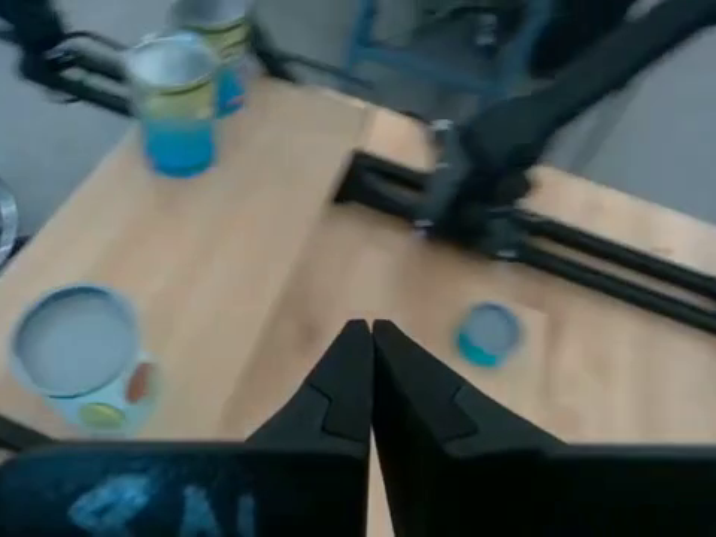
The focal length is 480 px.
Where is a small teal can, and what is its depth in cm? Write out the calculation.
Location: (487, 331)
Edges: (473, 364), (503, 306)
Apparent span = √((503 - 473)² + (364 - 306)²) = 65 px
Actual span ≈ 7.2 cm
Distance from the camera = focal length × actual span / apparent span = 480 × 7.2 / 65 = 53.2 cm
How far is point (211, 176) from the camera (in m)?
0.42
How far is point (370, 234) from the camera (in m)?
0.60
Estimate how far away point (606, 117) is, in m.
2.25
